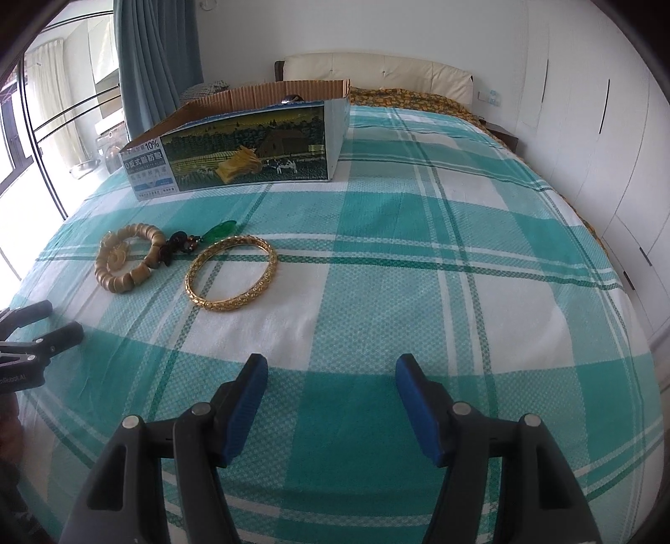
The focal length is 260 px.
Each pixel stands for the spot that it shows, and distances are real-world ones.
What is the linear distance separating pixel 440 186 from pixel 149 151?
0.332m

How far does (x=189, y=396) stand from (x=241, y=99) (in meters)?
0.433

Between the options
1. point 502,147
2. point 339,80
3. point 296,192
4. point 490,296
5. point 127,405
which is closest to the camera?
point 127,405

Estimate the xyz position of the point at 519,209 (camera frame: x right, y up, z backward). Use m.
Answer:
(0.207, 0.087, -0.216)

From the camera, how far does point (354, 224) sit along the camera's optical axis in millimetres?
197

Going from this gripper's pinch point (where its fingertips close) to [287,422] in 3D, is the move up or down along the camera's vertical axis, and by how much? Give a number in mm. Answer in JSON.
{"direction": "down", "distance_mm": 25}

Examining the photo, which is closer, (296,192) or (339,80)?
(296,192)

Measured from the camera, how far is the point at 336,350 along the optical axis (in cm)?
13.0

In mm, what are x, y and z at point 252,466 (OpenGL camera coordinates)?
(-35, -80, -92)

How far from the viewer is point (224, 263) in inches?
6.94

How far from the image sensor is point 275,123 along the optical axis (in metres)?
0.198

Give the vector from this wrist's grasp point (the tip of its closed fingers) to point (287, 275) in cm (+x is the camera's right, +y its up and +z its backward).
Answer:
(-2.9, 4.6, -3.6)

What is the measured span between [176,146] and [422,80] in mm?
2268

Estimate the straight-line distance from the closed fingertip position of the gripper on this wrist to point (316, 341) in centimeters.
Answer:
1.3

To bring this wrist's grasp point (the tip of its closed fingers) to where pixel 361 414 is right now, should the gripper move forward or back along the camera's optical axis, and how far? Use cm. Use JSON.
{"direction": "back", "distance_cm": 2.1}

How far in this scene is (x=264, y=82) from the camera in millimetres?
1765

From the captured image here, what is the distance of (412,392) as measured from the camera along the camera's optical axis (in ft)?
0.294

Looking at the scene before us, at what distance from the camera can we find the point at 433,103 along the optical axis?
1537 mm

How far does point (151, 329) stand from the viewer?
0.140 metres

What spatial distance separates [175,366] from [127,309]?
77mm

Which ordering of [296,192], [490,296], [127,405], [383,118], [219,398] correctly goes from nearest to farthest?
[219,398], [127,405], [490,296], [296,192], [383,118]

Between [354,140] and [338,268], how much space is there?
269 mm

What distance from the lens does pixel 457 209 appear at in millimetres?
212

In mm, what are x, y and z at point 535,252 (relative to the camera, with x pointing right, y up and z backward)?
(182, 33, -174)

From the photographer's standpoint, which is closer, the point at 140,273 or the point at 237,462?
the point at 237,462

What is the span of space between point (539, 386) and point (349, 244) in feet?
0.522

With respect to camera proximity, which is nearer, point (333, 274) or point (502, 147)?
point (333, 274)
